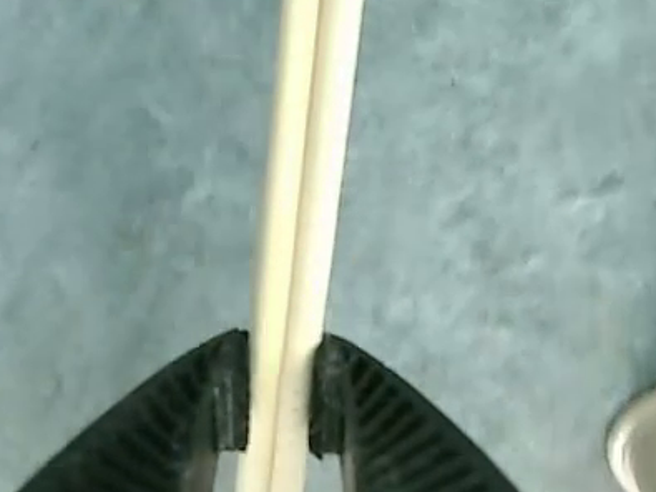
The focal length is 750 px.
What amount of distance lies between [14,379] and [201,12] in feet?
0.368

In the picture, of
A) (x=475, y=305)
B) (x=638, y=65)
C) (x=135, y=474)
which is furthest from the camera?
(x=475, y=305)

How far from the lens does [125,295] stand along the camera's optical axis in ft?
0.650

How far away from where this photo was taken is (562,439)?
0.705 feet

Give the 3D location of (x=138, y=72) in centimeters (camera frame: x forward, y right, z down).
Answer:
(17.8, -4.5, -4.2)

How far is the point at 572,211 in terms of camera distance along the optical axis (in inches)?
7.54

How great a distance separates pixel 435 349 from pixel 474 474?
0.110 metres

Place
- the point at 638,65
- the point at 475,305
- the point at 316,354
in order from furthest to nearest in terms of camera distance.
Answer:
the point at 475,305
the point at 638,65
the point at 316,354

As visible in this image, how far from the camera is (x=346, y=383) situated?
0.117m

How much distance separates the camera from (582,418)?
212 mm

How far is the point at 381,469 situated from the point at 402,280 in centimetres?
10.3

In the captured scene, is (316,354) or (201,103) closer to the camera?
(316,354)

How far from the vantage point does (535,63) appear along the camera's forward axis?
178 millimetres

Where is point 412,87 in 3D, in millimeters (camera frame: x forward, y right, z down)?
(180, 21, -38)

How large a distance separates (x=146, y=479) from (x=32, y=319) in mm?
121

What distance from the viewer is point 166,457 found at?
98 mm

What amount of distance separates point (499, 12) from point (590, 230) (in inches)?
2.39

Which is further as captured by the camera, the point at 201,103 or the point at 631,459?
the point at 631,459

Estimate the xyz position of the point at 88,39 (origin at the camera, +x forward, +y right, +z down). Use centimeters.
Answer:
(17.5, -5.6, -4.9)

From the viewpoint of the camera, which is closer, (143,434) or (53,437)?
(143,434)

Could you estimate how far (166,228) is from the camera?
0.192 metres

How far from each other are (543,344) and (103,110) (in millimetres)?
130

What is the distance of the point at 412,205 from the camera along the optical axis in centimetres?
19.0
